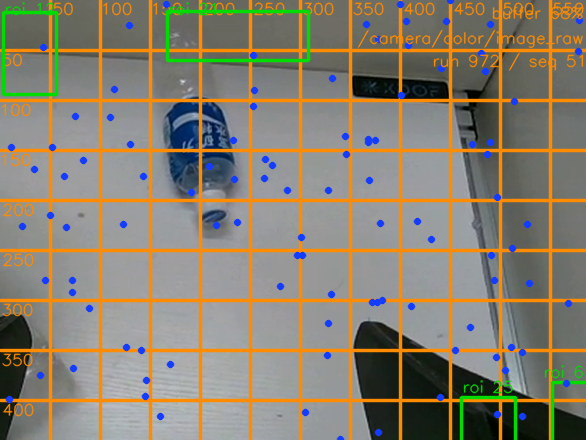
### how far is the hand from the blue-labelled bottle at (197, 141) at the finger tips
The gap is 15.0 in.

